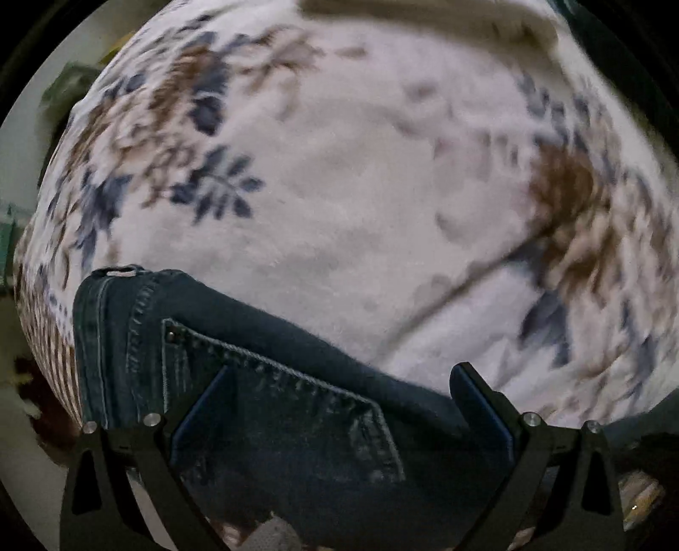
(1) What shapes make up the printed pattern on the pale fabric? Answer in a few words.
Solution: Flowers and leaves
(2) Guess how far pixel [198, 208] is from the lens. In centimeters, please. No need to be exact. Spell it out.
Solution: eighteen centimetres
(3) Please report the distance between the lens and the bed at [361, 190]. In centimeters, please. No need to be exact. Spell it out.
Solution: sixteen centimetres
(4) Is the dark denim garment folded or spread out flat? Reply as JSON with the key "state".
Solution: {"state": "folded"}
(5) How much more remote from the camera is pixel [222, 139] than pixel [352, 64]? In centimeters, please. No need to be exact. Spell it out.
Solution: three centimetres
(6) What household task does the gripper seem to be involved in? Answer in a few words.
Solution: Handling or folding laundry
